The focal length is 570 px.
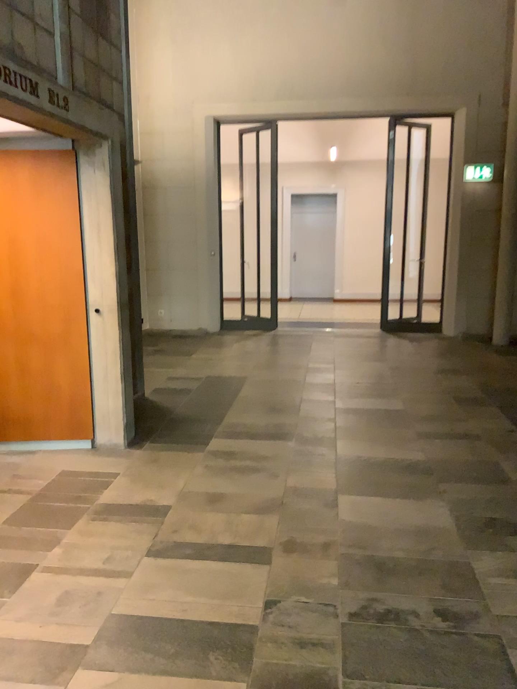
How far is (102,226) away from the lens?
3762mm

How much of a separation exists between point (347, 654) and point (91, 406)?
255 centimetres

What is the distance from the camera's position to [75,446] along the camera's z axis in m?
4.00

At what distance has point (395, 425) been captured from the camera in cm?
435

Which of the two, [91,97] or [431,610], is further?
[91,97]

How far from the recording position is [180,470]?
362 cm

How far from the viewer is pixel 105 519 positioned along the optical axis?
300 centimetres

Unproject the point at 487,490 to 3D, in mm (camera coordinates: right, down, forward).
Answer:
(1313, 873, 3277)

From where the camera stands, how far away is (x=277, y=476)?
11.5 ft

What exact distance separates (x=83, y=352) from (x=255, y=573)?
2082mm

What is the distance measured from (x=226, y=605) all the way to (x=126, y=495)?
3.87ft

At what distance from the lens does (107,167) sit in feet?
12.2

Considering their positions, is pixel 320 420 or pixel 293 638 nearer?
pixel 293 638

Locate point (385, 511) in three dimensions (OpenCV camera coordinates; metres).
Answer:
(0.68, 0.92, 3.04)

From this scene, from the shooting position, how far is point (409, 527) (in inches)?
113

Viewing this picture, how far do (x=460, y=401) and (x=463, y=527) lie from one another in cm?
219

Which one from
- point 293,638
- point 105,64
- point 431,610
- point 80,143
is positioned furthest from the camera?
point 105,64

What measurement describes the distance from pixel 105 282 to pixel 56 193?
0.65m

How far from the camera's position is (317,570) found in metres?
2.52

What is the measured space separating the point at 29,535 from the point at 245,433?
5.80 feet

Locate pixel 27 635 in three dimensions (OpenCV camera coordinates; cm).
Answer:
(-86, 112, 215)

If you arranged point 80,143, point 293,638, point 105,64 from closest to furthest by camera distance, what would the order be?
point 293,638 → point 80,143 → point 105,64

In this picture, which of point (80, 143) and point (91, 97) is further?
point (91, 97)
